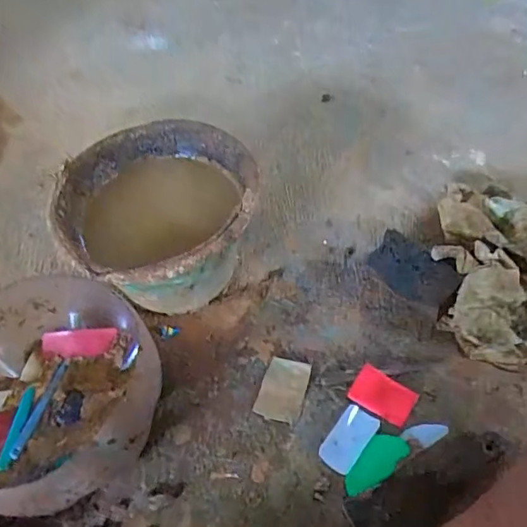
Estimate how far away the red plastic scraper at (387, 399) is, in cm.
59.8
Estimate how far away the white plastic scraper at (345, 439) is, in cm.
57.3
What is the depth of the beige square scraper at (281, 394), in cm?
61.5
